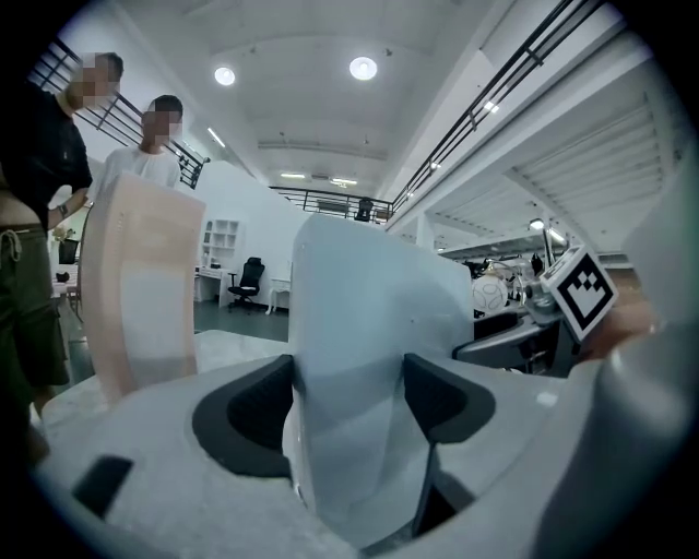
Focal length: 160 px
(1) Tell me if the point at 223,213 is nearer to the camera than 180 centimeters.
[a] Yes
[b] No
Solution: b
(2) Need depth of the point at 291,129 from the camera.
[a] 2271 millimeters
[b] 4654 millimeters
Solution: b
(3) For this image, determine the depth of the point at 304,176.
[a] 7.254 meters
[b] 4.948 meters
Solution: a
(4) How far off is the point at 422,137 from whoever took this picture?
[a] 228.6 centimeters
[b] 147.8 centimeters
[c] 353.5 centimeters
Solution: c
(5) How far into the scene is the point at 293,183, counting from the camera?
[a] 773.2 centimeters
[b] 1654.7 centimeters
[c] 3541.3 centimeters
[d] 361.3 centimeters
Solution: a
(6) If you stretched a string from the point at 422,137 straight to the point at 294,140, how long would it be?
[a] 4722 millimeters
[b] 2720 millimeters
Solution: a
